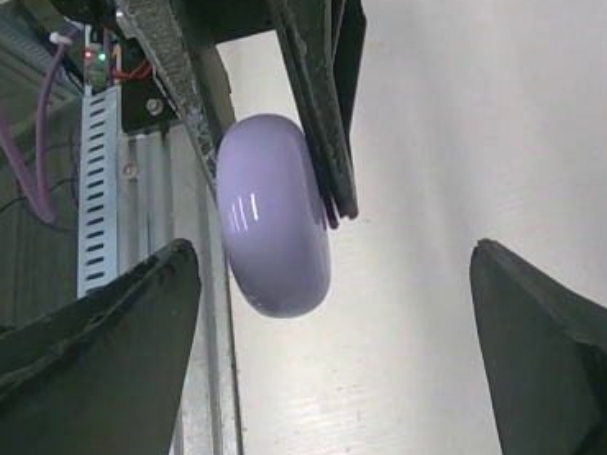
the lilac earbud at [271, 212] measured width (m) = 0.02
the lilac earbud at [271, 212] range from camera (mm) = 139
